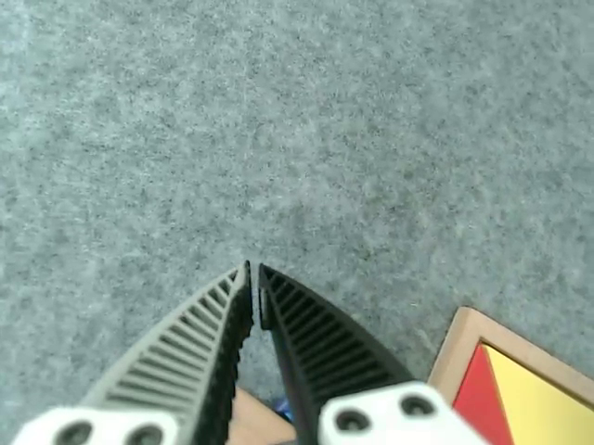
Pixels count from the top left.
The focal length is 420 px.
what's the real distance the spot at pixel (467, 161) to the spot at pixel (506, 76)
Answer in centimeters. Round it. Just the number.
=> 6
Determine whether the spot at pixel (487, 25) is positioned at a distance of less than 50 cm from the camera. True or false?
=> true
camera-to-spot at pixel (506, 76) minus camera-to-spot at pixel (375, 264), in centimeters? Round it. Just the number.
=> 4
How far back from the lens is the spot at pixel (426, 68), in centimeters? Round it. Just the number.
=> 22
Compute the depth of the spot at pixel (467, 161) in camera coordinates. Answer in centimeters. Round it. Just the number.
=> 22
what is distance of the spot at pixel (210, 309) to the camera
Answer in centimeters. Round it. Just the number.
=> 11
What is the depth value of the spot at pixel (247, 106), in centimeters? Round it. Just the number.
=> 19
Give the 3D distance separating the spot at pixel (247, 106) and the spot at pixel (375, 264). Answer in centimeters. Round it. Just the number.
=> 9
